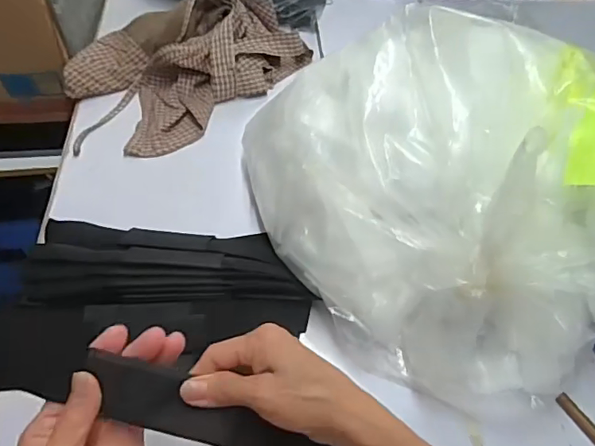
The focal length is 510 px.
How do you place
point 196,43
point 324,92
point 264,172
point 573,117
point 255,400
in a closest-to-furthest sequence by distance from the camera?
point 255,400, point 573,117, point 324,92, point 264,172, point 196,43

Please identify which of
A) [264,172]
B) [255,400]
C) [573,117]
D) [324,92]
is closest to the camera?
[255,400]

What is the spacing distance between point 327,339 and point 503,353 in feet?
0.596

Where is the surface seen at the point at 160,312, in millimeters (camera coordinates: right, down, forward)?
(-139, 92, 538)

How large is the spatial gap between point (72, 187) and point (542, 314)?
586 millimetres

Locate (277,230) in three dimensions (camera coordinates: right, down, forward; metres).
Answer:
(-0.022, 0.009, 0.583)

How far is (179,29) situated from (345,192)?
487 millimetres

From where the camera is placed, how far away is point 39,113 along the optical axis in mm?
871

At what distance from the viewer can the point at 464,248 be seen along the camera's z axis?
1.465 ft

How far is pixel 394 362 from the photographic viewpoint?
1.710 feet

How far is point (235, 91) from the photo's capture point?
2.609 feet

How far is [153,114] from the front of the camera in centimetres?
77.1

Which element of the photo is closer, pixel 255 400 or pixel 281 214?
pixel 255 400

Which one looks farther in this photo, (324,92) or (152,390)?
(324,92)

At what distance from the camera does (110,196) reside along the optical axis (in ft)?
2.241

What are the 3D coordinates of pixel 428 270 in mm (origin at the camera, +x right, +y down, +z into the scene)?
(124, 45, 472)

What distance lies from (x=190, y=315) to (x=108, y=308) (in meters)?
0.085

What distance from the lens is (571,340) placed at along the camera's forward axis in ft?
1.544

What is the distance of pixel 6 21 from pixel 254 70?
0.347m

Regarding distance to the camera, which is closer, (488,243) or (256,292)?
(488,243)

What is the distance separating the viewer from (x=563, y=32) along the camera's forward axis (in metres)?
1.043

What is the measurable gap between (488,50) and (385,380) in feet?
1.135

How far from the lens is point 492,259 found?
17.81 inches
